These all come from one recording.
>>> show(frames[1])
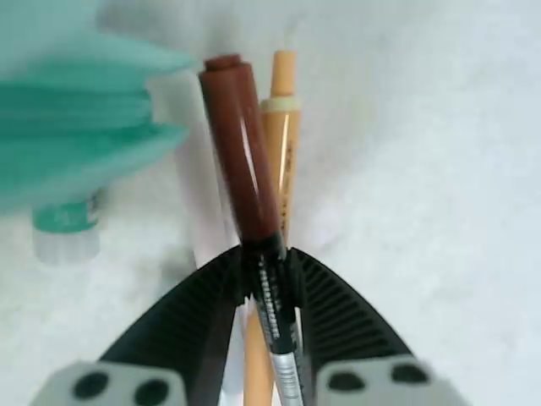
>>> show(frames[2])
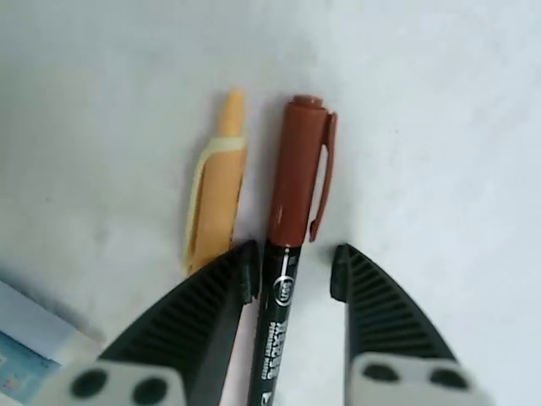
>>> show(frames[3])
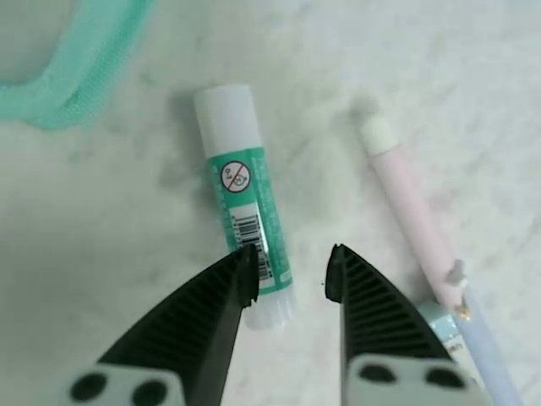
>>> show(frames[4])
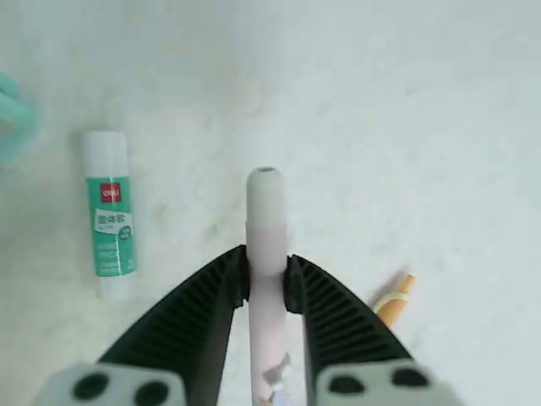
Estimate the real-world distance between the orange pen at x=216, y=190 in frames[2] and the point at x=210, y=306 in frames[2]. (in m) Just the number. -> 0.040
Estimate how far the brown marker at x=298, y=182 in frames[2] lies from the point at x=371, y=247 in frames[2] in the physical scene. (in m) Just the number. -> 0.043
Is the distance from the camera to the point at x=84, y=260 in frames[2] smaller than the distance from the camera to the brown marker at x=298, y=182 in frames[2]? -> No.
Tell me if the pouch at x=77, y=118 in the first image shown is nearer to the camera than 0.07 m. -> No.
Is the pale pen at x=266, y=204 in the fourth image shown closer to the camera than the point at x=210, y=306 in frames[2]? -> No.
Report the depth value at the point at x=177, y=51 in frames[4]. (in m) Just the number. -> 0.195
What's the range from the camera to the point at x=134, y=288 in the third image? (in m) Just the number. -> 0.155
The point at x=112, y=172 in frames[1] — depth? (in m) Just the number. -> 0.139
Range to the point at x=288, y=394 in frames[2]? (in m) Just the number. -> 0.177
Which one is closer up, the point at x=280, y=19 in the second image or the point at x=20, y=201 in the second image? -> point at x=280, y=19 in the second image
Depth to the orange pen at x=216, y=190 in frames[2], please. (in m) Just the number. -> 0.130
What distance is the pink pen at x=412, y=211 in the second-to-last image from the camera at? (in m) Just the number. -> 0.155
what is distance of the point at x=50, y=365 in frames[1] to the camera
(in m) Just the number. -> 0.177
